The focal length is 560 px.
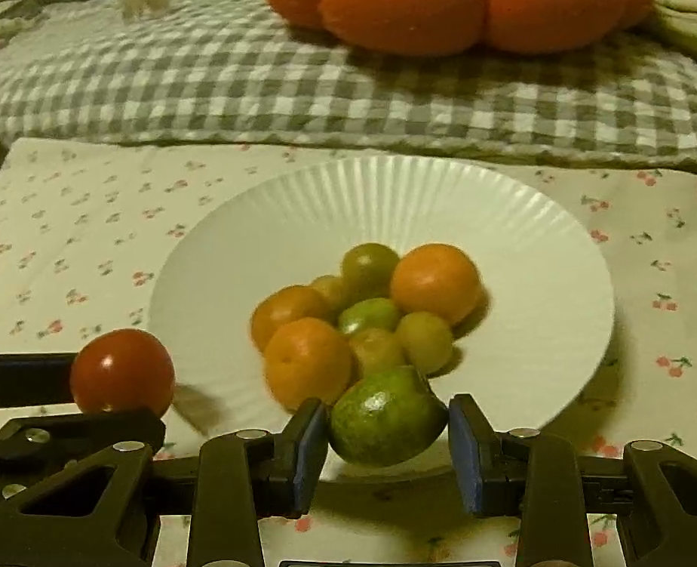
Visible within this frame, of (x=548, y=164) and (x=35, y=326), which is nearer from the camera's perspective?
(x=35, y=326)

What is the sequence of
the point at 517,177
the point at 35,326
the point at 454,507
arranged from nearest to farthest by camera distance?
the point at 454,507, the point at 35,326, the point at 517,177

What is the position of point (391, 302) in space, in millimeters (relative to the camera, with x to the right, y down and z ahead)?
(19, 9, 255)

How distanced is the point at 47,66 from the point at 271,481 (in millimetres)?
605

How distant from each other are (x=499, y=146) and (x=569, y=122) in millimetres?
56

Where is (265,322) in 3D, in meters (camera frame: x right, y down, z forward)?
(-0.035, 0.016, 0.236)

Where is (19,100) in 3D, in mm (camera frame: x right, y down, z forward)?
(-362, -194, 514)

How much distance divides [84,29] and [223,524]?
87.1cm

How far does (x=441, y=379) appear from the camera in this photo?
9.34 inches

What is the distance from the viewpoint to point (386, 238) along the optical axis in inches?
12.22

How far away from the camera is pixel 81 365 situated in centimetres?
16.8

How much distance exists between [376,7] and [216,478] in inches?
14.59

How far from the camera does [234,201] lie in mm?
308

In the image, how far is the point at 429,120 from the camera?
393 mm

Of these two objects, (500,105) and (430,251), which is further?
(500,105)

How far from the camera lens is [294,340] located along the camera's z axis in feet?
0.68

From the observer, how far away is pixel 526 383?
0.21 metres

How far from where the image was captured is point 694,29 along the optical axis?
1.431ft

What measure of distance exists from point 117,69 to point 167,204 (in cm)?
19.4

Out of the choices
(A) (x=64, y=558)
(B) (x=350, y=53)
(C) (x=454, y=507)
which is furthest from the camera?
(B) (x=350, y=53)

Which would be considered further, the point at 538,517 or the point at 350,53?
the point at 350,53

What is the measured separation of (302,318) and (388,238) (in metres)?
0.10

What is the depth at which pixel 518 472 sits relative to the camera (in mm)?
93
